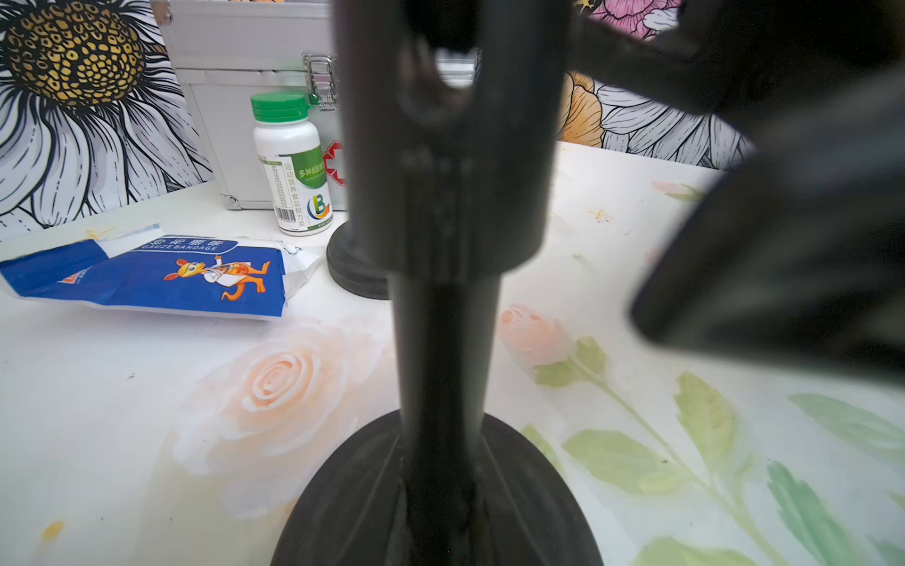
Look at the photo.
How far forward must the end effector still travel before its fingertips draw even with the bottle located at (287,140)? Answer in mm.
I'd say 211 mm.
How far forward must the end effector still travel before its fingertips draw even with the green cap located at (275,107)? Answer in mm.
I'd say 215 mm.
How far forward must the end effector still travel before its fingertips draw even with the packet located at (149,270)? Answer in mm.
I'd say 113 mm.
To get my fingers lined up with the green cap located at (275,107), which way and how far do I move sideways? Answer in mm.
Probably 132 mm left.
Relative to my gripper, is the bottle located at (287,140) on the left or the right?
I'd say left.
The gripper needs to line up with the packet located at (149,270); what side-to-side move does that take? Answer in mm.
181 mm left or so.
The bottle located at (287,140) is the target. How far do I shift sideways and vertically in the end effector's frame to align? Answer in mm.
It's 125 mm left and 62 mm up.
